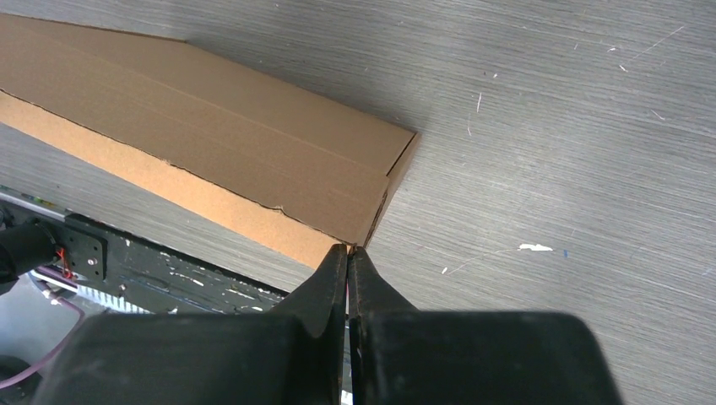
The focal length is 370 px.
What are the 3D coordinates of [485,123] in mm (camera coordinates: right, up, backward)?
(118, 75, -326)

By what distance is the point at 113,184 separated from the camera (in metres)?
0.457

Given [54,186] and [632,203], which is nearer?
[632,203]

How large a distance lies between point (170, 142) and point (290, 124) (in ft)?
0.226

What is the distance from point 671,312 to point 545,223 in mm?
146

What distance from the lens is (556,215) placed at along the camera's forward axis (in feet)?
1.106

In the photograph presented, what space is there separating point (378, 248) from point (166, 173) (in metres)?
0.260

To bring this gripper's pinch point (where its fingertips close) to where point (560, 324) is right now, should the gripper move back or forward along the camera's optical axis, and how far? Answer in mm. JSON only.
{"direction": "back", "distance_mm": 116}

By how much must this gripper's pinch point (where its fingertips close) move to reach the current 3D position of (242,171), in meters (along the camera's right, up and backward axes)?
(-0.049, 0.035, -0.021)

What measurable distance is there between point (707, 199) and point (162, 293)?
600mm

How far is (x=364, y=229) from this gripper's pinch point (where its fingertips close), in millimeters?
15

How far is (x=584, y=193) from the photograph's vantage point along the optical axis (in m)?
0.325

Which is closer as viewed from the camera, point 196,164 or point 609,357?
point 196,164

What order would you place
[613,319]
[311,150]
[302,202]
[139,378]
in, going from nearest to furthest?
[139,378] < [302,202] < [311,150] < [613,319]

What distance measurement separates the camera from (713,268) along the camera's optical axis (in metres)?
0.319

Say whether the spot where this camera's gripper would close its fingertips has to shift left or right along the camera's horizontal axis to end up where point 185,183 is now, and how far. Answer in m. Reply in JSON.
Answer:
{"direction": "left", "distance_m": 0.074}

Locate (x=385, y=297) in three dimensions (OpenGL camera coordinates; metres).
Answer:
(0.008, -0.022, -0.088)

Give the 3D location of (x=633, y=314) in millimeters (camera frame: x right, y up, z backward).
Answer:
(272, -104, -350)

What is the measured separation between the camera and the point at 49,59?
196 millimetres

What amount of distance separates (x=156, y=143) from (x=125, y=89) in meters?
0.048

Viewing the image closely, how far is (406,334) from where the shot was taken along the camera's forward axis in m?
0.033

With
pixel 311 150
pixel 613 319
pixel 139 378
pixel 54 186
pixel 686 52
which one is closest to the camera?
pixel 139 378

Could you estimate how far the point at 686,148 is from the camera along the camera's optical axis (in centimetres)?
29.5

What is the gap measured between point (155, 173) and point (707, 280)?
0.445 metres

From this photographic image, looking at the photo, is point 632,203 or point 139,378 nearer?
point 139,378

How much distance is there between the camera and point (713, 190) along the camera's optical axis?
0.300 metres

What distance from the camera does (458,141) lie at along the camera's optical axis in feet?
1.106
